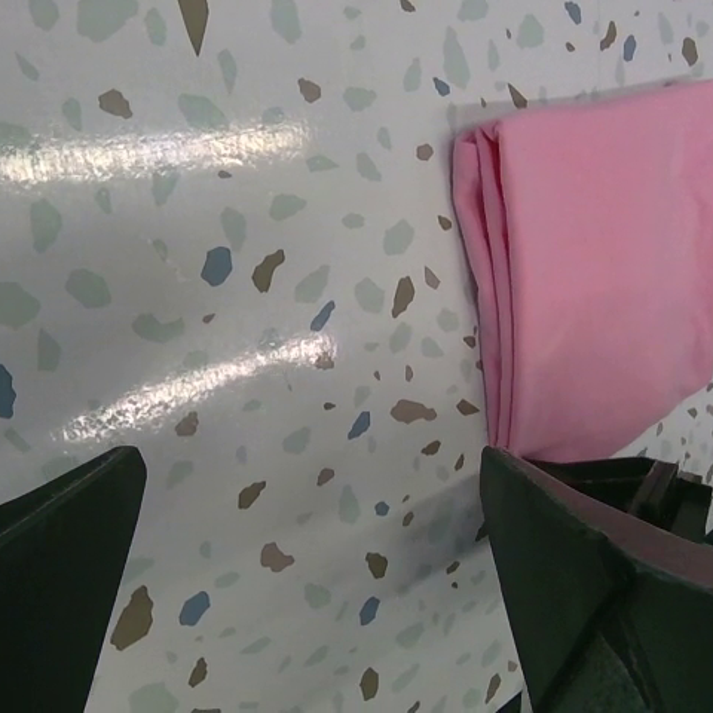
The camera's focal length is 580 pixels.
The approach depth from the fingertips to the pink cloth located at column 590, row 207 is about 189 millimeters.
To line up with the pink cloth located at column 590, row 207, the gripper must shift right.
